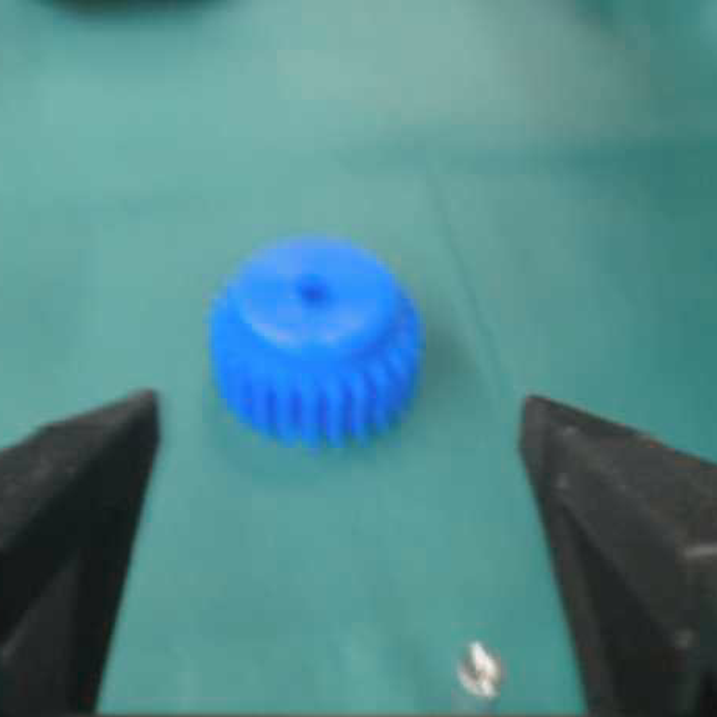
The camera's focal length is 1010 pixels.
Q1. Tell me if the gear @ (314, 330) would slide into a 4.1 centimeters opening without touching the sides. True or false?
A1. false

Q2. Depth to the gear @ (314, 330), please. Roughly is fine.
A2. approximately 36 centimeters

